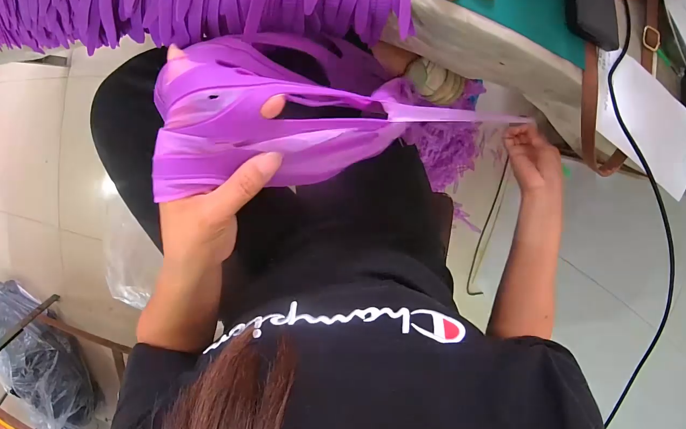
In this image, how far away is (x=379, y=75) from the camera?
1.365 ft

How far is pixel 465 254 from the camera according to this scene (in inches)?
45.21

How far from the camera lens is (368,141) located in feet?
0.863

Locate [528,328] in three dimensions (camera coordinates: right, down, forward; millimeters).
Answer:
(243, 139, 362)

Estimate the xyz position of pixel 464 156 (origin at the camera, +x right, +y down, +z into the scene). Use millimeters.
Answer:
(395, -188, 1016)

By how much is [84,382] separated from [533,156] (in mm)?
1858

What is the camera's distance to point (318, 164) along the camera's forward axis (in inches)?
9.63

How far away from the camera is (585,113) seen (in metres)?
0.283

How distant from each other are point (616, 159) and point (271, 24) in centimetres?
43.9

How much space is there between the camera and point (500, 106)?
1.071m

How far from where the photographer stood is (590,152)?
0.985ft

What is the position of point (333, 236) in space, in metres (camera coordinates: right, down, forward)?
(-0.011, 0.027, 0.418)

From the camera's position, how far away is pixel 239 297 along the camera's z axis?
13.00 inches

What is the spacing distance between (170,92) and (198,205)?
7.8 centimetres

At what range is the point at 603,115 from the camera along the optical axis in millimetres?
292
